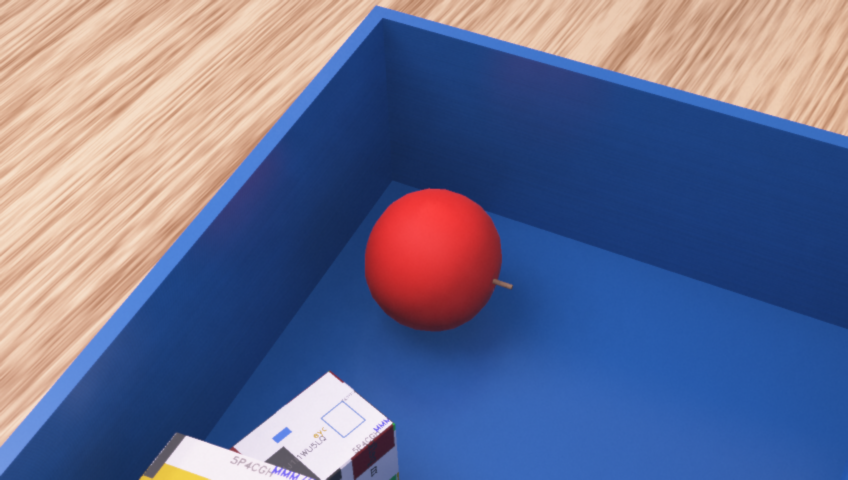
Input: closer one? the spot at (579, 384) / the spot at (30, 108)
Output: spot at (579, 384)
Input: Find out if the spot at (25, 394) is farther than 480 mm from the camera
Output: yep
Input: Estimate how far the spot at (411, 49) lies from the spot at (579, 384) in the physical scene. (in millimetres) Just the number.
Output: 193
